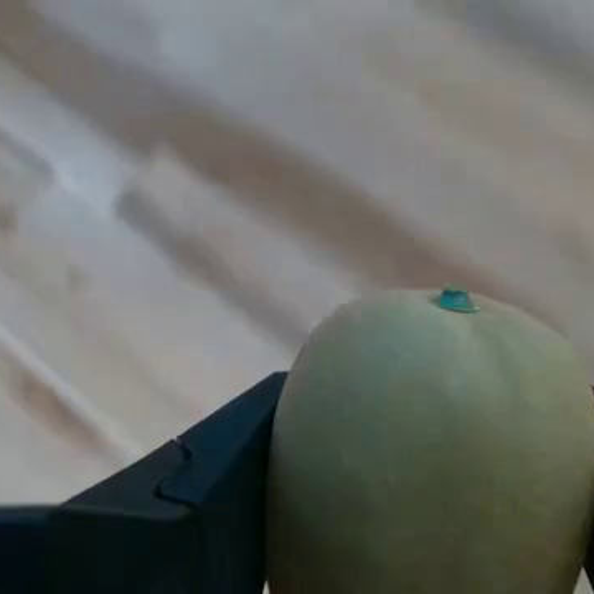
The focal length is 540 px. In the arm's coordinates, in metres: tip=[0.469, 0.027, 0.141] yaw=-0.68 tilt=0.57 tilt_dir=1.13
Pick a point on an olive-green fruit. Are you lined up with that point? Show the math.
Olive-green fruit: pixel (436, 444)
Spot straight below the gripper: (423, 389)
Offset right in the picture: about 0.003 m
Offset up in the picture: about -0.009 m
Picture right, in the arm's axes = (cos(yaw), sin(yaw)) = (cos(-0.68), sin(-0.68)) = (0.778, -0.629)
Picture up, in the arm's axes = (-sin(yaw), cos(yaw)) = (0.629, 0.778)
Move = offset right * picture right + offset up * picture up = 0.003 * (0.778, -0.629) + (-0.009) * (0.629, 0.778) = (-0.003, -0.009) m
Target = tip + move = (0.469, 0.027) + (-0.003, -0.009) = (0.466, 0.018) m
Length of the move = sqrt((-0.003)^2 + (-0.009)^2) = 0.009 m
Lined up (within 0.02 m)? 0.009 < 0.02, so yes
